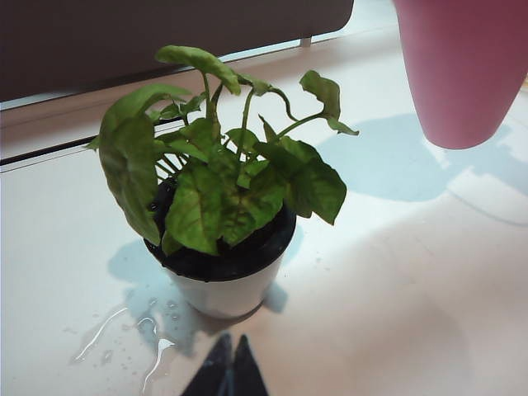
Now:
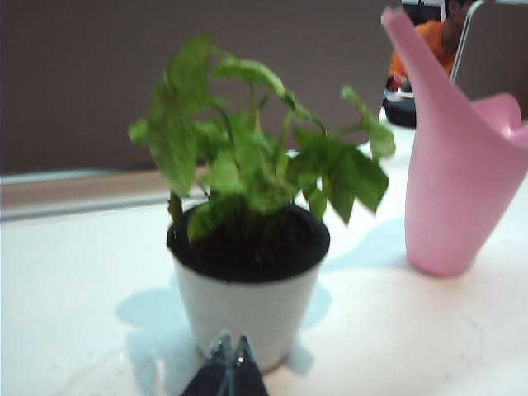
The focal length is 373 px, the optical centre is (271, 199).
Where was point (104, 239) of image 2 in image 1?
[79, 188]
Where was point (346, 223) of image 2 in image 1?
[309, 217]
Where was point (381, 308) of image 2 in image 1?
[347, 238]
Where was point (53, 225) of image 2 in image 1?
[23, 176]
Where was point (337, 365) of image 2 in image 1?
[307, 300]
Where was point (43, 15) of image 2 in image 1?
out of view
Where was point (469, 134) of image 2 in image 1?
[436, 85]
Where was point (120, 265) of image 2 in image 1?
[102, 217]
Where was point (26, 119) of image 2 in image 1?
out of view
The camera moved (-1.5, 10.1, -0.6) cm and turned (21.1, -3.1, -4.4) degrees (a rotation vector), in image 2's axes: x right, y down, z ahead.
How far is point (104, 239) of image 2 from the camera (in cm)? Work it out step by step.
In image 1: (79, 188)
Lens distortion: small
Without the rotation = (79, 188) rotated by (-21.1, 3.1, 4.4) degrees = (91, 314)
Parallax in y = 314 - 239 = 75 px
Pixels from centre = 314 - 199 = 115 px
Depth = (focal length × move down - pixels from centre × move ahead) / parallax = (373 × 10.1 - 115 × (-0.6)) / 75 = (3767.3 - (-69)) / 75 = 3836.3 / 75 = 51.2 cm
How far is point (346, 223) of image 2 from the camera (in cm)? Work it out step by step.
In image 1: (309, 217)
Lens distortion: small
Without the rotation = (309, 217) rotated by (-21.1, 3.1, 4.4) degrees = (327, 369)
Parallax in y = 369 - 223 = 146 px
Pixels from centre = 369 - 199 = 170 px
Depth = (focal length × move down - pixels from centre × move ahead) / parallax = (373 × 10.1 - 170 × (-0.6)) / 146 = (3767.3 - (-102)) / 146 = 3869.3 / 146 = 26.5 cm
